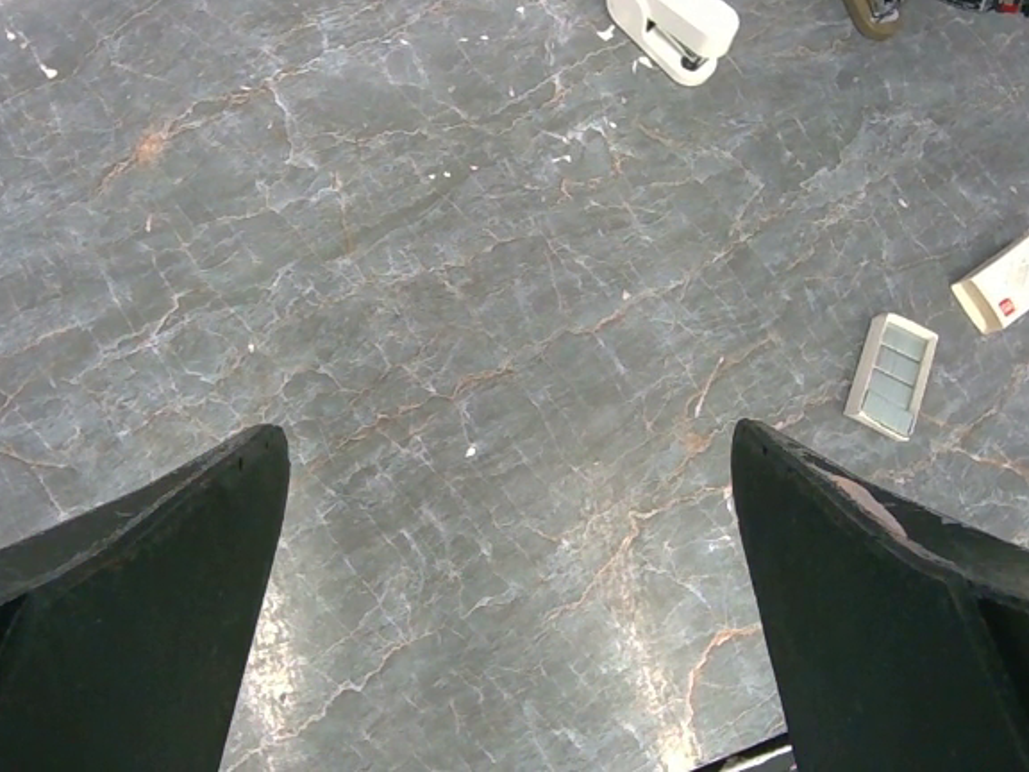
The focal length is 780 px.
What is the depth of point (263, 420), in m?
0.33
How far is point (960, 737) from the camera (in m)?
0.07
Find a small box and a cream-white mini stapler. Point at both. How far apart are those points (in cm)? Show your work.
Small box: at (1022, 276), depth ≈ 39.8 cm
Cream-white mini stapler: at (674, 16), depth ≈ 37.3 cm
Difference across the image ≈ 22.3 cm
Depth difference = 39.8 − 37.3 = 2.5 cm
Straight-line distance = √(difference across the image² + depth difference²) = √(22.3² + 2.5²) = 22.4 cm
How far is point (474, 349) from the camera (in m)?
0.35
